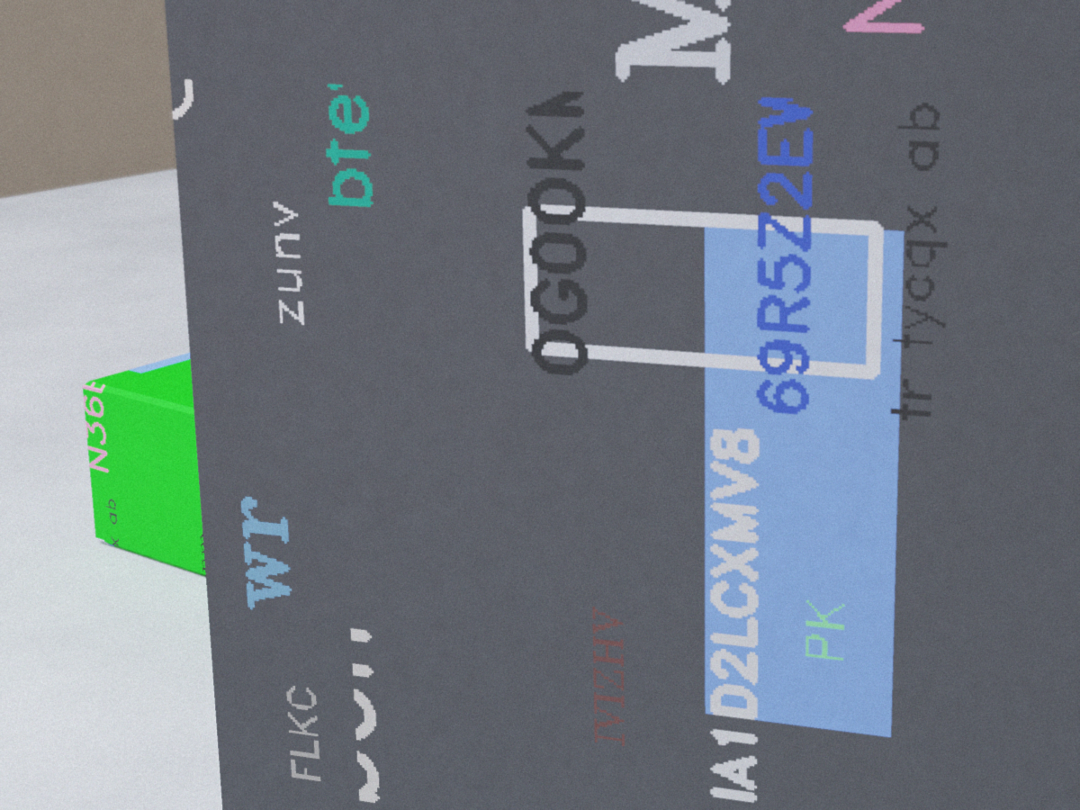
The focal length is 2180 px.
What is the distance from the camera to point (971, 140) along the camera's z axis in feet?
0.51

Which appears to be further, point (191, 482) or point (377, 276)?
point (191, 482)

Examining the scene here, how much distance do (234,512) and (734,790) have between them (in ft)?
0.16

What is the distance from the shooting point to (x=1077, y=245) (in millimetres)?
156

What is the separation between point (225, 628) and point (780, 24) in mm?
72

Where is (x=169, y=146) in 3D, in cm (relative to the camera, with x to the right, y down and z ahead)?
(-65.2, -45.5, 383.1)

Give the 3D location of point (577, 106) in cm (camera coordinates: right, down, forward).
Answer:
(0.3, -2.3, 16.6)

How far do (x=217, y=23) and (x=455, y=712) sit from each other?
0.198 feet

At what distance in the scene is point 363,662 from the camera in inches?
7.33

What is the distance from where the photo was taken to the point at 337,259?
17.6 cm

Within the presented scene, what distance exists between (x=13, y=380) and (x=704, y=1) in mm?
329

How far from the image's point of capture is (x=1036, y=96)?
0.15m

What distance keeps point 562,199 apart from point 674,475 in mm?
23

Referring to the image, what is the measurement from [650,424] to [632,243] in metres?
0.01

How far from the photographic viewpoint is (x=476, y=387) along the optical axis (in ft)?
0.57

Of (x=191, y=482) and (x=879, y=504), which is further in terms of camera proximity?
(x=191, y=482)

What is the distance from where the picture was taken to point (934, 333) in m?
0.16

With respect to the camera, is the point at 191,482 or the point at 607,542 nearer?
the point at 607,542

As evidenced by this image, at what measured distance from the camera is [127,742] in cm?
29.1

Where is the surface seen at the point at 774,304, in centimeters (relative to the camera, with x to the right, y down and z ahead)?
(1.8, -0.8, 16.5)

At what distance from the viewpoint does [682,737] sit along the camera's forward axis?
0.18 meters
